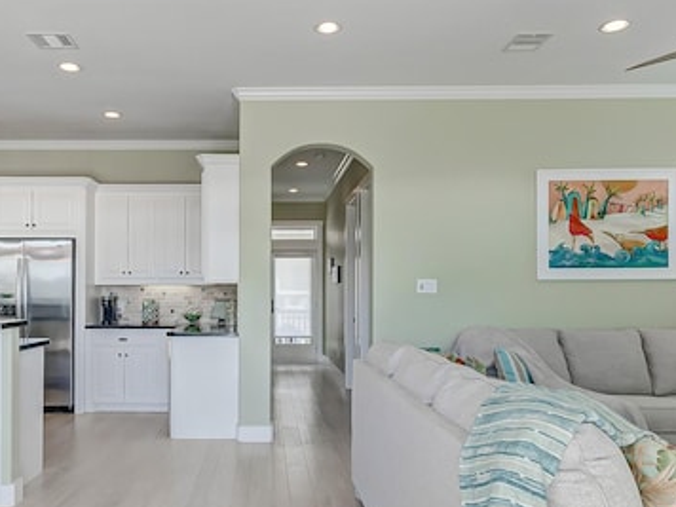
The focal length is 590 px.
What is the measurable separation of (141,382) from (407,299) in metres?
2.89

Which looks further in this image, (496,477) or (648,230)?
(648,230)

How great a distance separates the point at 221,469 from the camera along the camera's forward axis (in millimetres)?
3948

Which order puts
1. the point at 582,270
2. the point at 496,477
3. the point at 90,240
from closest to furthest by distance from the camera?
1. the point at 496,477
2. the point at 582,270
3. the point at 90,240

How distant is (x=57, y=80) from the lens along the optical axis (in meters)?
4.37

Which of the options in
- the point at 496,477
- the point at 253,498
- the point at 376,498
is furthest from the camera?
the point at 253,498

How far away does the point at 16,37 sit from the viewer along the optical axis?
357cm

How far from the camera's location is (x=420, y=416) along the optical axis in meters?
2.07

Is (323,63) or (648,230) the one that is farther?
(648,230)

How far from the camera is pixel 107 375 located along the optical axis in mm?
5821

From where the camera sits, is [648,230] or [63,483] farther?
[648,230]

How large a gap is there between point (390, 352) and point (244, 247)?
6.48ft

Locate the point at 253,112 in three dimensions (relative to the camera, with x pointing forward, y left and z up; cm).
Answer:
(481, 70, 114)

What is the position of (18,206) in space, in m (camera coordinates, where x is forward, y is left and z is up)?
(5.78, 3.31, 0.49)

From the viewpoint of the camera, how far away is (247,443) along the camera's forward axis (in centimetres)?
468

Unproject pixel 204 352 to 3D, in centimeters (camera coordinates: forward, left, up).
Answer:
(486, 114, -83)

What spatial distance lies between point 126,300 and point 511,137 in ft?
13.9

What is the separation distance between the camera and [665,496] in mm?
1565

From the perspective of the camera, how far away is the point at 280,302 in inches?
417

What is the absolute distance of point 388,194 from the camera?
491cm

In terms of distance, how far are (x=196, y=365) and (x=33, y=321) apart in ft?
6.87

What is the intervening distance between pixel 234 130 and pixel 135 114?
1.05m

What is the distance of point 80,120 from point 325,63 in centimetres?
264
